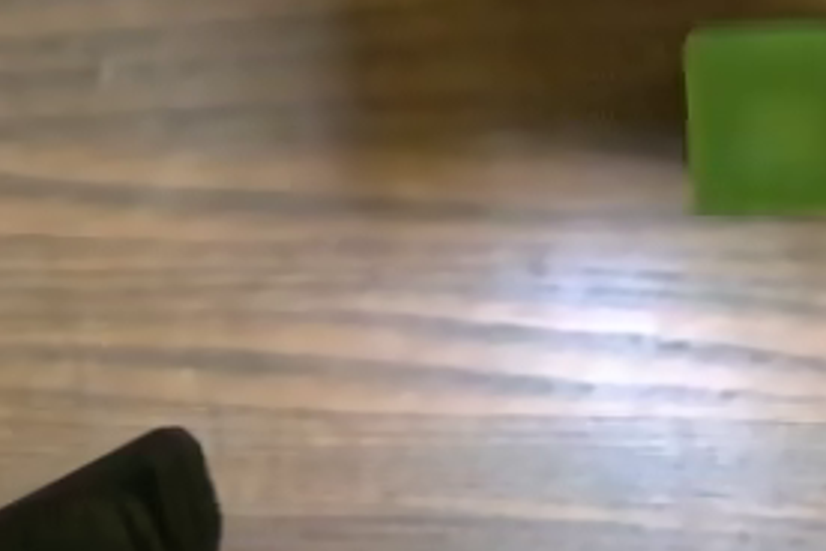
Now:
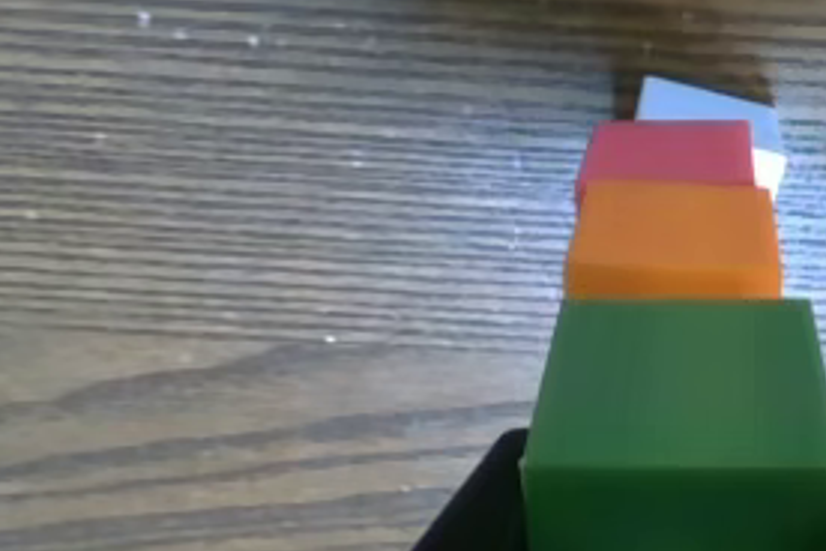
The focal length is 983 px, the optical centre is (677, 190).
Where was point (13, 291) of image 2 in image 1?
out of view
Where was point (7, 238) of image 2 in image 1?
out of view
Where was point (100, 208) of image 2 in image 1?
out of view
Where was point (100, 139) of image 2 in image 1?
out of view
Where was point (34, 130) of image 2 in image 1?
out of view
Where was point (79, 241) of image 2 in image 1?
out of view
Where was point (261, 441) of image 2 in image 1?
out of view
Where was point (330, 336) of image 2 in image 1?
out of view
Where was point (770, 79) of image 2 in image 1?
out of view
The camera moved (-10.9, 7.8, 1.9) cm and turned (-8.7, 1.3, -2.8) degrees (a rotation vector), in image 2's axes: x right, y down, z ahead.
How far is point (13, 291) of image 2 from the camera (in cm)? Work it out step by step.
In image 1: out of view, so can't triangulate
Depth ≈ 20.5 cm
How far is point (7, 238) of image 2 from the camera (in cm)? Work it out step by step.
In image 1: out of view, so can't triangulate
Depth ≈ 20.1 cm
